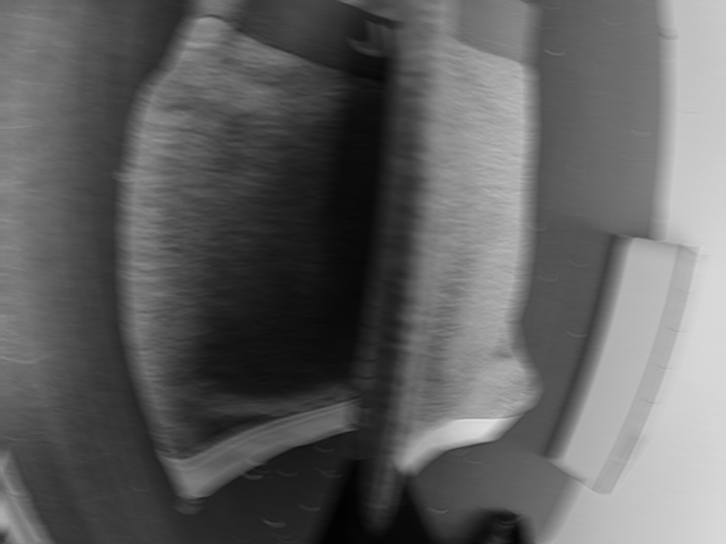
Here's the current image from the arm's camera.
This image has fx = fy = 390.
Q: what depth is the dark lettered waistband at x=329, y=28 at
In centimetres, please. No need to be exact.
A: 11
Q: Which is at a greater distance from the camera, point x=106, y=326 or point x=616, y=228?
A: point x=616, y=228
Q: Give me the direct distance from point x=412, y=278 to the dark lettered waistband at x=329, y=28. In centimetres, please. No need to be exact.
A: 9
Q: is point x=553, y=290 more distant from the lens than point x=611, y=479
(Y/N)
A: N
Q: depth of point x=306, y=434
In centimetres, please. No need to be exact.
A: 15
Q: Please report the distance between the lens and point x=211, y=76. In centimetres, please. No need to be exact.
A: 10
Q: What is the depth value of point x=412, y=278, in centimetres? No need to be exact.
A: 8
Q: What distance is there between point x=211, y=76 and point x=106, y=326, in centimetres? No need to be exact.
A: 8
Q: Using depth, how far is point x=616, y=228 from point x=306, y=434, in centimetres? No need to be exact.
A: 36
